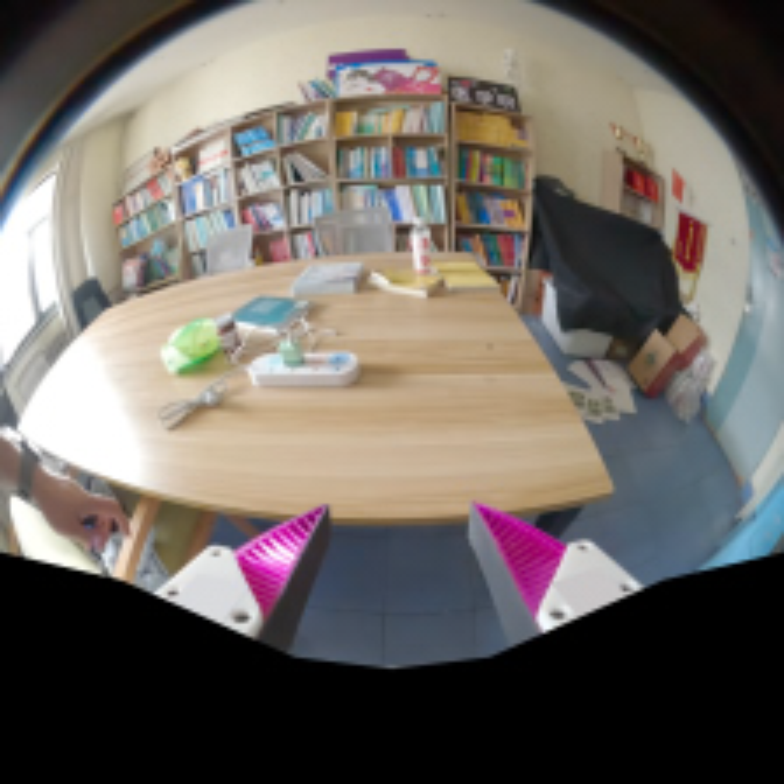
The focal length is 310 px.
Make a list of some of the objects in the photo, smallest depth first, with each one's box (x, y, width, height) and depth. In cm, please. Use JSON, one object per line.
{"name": "white power strip", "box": [248, 350, 112, 35], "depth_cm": 57.4}
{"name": "green plastic bag", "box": [161, 318, 59, 56], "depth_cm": 66.2}
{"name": "teal book", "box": [234, 298, 74, 31], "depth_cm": 82.0}
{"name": "white bottle", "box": [410, 217, 20, 56], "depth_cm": 90.5}
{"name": "gray book", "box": [290, 262, 74, 36], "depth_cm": 92.7}
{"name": "open book", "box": [368, 270, 76, 28], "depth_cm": 93.9}
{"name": "black cloth cover", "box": [532, 178, 150, 162], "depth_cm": 161.1}
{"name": "gray chair", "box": [315, 206, 81, 50], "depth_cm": 169.8}
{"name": "cardboard box", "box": [606, 336, 34, 28], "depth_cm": 187.7}
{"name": "gray chair", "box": [206, 224, 46, 52], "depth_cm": 197.8}
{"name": "cardboard box", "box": [522, 270, 31, 45], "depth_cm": 220.7}

